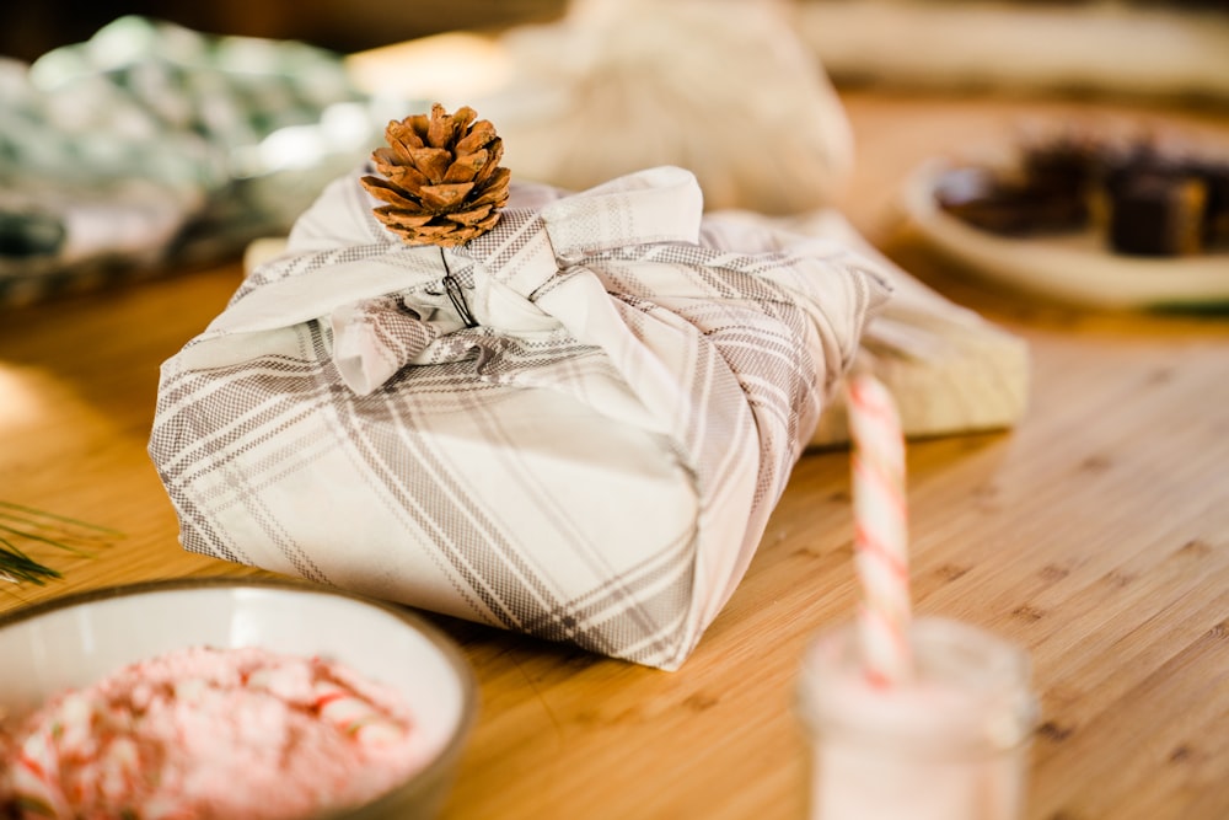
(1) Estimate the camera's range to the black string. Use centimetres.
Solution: 65.7 cm
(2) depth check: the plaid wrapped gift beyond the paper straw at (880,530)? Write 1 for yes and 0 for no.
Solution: 1
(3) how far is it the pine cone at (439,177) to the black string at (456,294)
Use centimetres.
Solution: 5.0 cm
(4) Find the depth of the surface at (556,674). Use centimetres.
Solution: 63.0 cm
